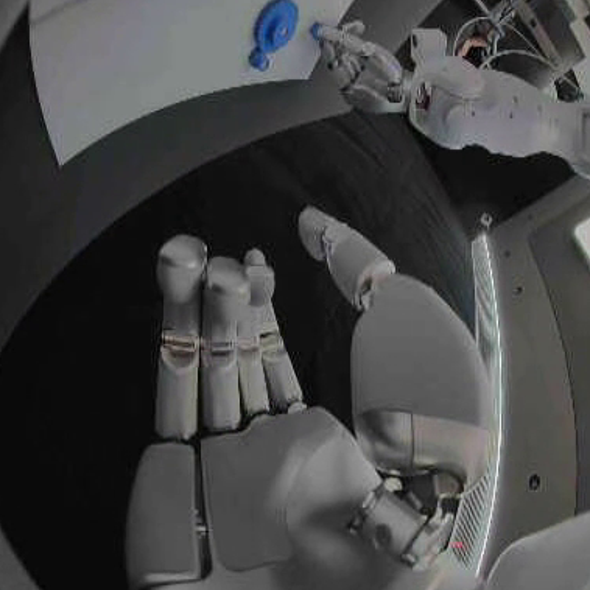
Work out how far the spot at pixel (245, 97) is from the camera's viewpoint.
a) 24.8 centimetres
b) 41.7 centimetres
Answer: a)
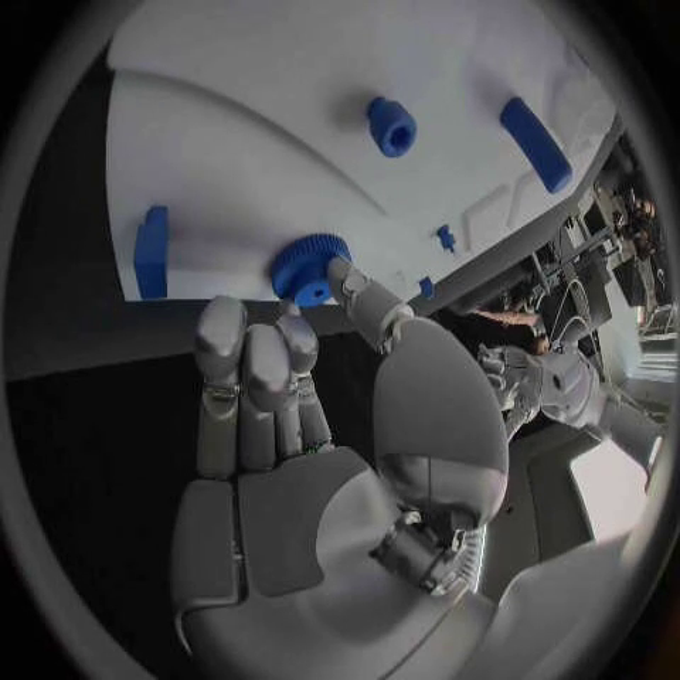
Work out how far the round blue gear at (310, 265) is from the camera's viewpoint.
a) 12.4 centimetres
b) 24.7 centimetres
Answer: a)
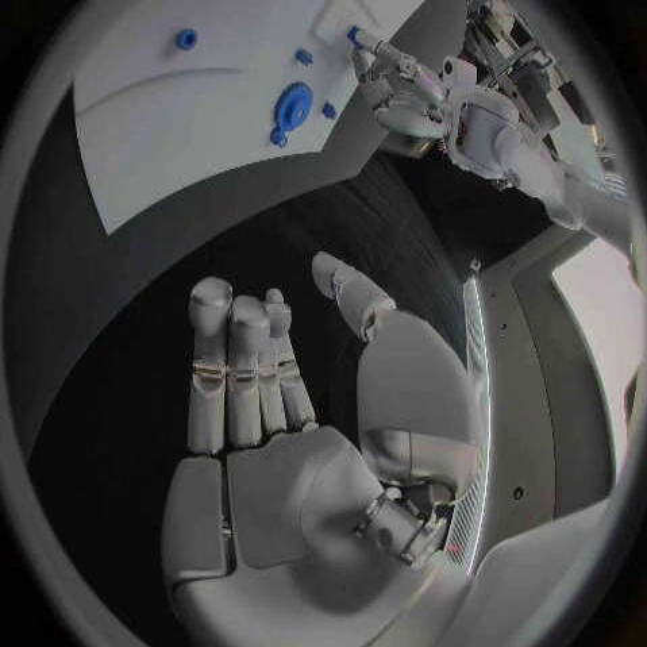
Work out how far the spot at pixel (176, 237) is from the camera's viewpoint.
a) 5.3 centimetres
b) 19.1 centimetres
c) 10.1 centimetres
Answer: b)
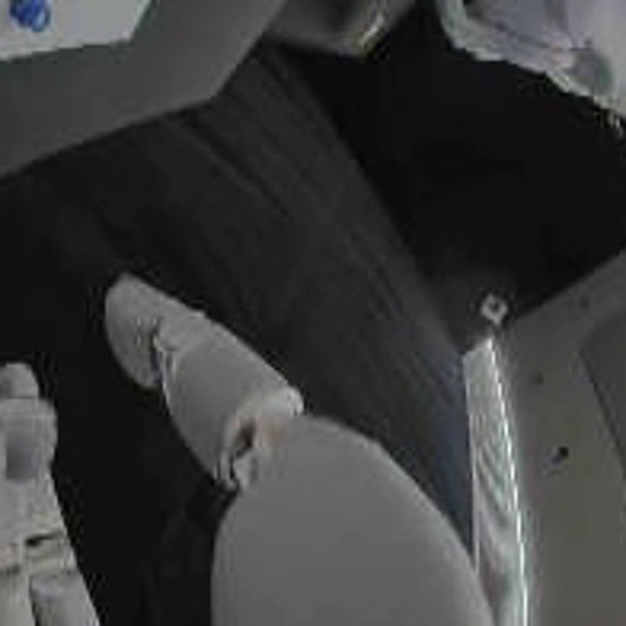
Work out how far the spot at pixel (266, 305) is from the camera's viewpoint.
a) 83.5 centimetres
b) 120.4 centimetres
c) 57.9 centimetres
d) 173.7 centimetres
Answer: b)
